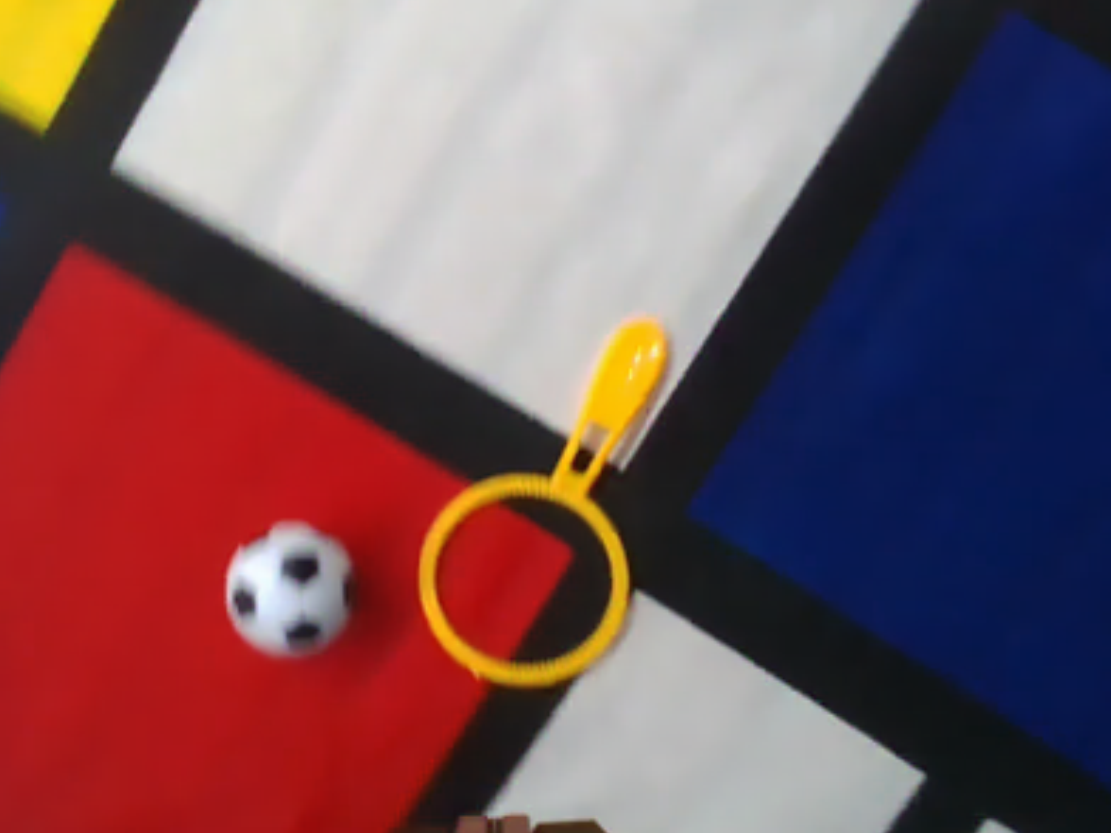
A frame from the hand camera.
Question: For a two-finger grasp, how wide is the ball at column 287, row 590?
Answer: 3.3 centimetres.

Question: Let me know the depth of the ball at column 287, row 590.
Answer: 34.0 centimetres.

